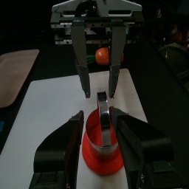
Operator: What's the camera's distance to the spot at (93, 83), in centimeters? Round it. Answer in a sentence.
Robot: The range from the camera to the spot at (93, 83) is 28 centimeters.
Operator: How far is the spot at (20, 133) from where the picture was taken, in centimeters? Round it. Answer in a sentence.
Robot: The distance between the lens and the spot at (20, 133) is 21 centimeters.
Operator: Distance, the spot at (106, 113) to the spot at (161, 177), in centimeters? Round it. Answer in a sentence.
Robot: The distance from the spot at (106, 113) to the spot at (161, 177) is 8 centimeters.
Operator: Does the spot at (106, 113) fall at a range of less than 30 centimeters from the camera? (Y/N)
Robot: Y
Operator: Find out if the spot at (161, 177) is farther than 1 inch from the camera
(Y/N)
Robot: Y
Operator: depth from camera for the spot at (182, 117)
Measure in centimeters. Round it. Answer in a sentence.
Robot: The camera sees the spot at (182, 117) at a depth of 20 centimeters.
